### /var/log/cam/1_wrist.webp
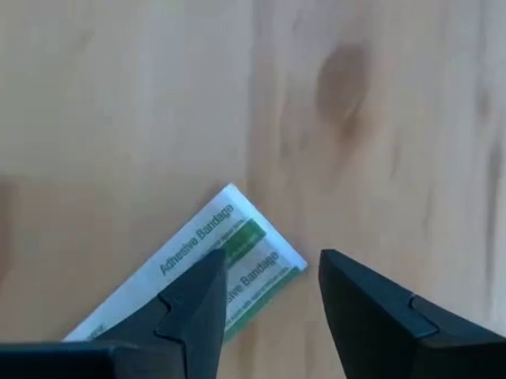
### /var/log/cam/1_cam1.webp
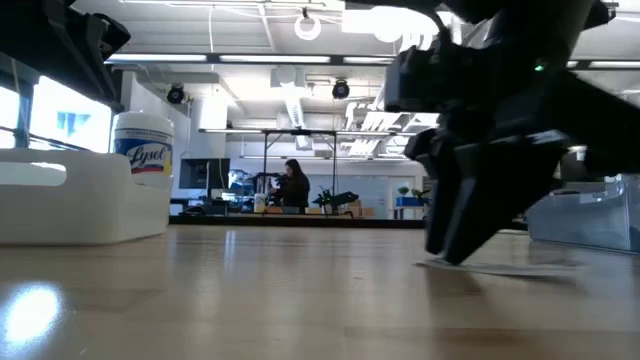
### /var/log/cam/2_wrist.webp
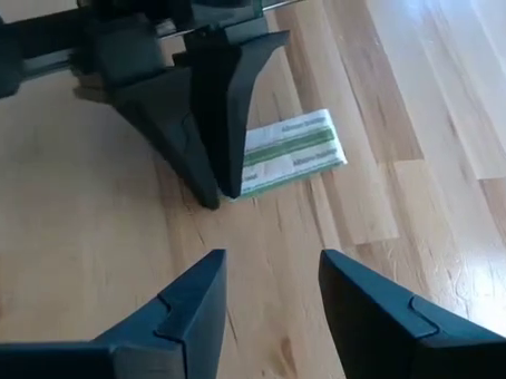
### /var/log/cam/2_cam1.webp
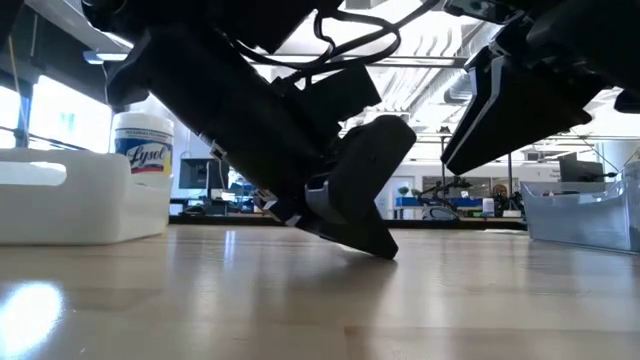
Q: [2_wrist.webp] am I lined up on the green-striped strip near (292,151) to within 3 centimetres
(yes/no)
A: yes
